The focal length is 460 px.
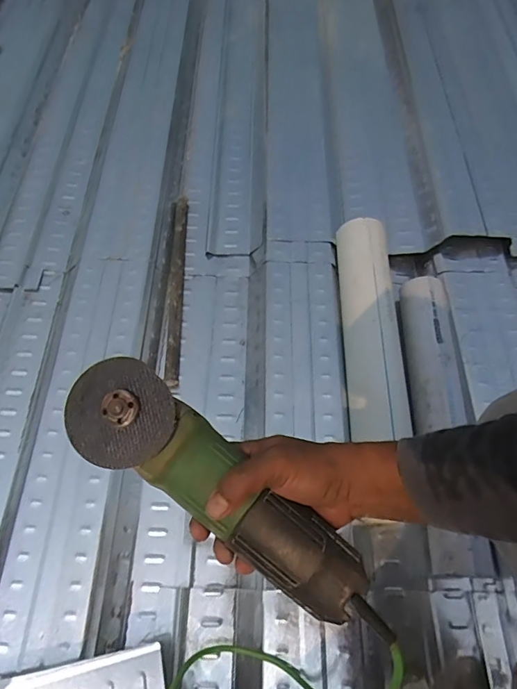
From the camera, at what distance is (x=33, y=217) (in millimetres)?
929

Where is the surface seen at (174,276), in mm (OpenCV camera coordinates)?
(-155, -127, 846)

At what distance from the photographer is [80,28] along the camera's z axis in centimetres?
134.7

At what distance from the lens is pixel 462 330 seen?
78.2 cm

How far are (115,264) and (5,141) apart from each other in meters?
0.50

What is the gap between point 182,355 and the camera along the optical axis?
77.6 centimetres

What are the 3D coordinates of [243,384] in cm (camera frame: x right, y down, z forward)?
(-2.5, 6.6, 75.8)

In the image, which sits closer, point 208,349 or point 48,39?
point 208,349

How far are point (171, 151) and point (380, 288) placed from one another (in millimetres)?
590

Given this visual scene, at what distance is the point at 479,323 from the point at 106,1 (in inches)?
56.61

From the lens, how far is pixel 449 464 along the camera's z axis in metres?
0.32

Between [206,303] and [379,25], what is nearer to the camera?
[206,303]

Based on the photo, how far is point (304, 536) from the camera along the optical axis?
33.8 cm

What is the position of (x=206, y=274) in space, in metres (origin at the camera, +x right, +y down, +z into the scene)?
(-0.098, -0.134, 0.866)

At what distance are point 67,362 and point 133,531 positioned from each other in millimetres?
279

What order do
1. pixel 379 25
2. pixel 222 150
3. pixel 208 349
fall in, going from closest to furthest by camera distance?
1. pixel 208 349
2. pixel 222 150
3. pixel 379 25

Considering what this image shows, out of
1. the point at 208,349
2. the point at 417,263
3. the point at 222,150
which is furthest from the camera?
the point at 222,150

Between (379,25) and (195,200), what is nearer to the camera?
(195,200)

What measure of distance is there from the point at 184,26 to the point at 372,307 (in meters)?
0.99

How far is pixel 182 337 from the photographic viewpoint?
79.8 centimetres

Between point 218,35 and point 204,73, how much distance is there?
19.8 centimetres

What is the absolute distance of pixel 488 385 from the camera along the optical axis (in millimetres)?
723

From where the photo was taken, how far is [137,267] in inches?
32.41
